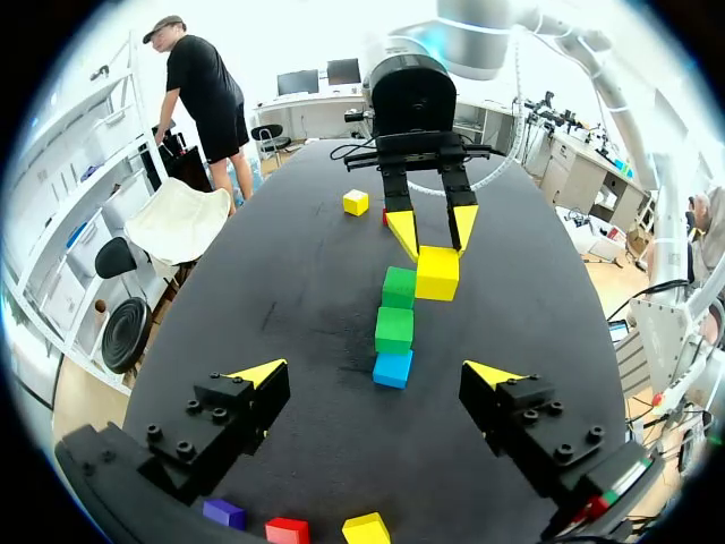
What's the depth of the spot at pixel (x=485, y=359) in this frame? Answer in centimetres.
22.8 centimetres.

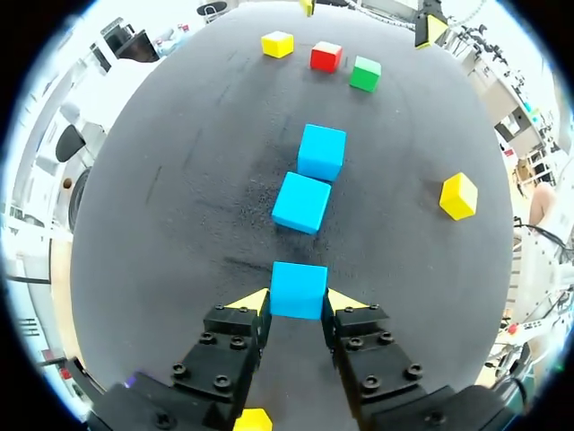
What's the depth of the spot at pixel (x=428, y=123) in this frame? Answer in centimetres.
16.9 centimetres.

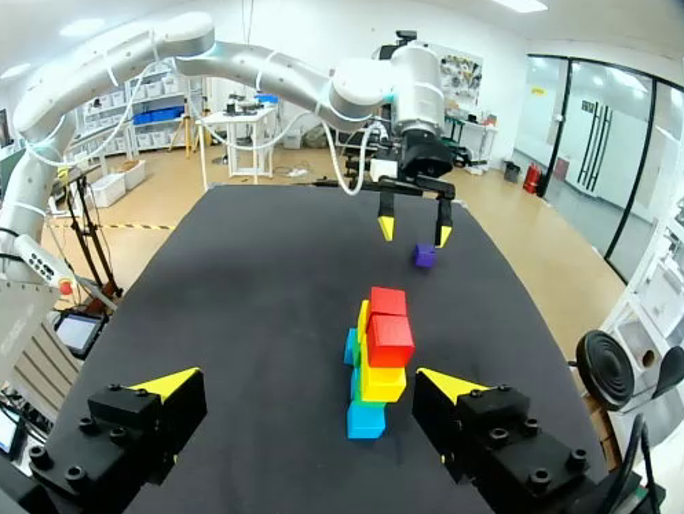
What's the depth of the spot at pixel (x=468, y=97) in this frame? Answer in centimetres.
387.2 centimetres.

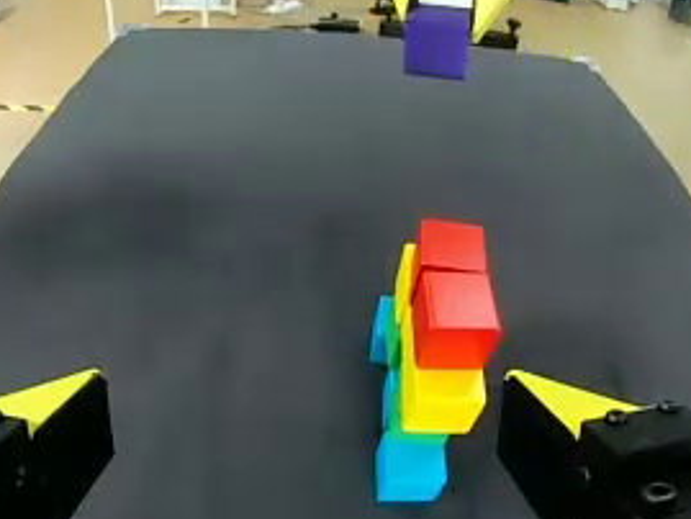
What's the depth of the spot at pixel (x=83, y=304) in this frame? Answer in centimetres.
34.0 centimetres.

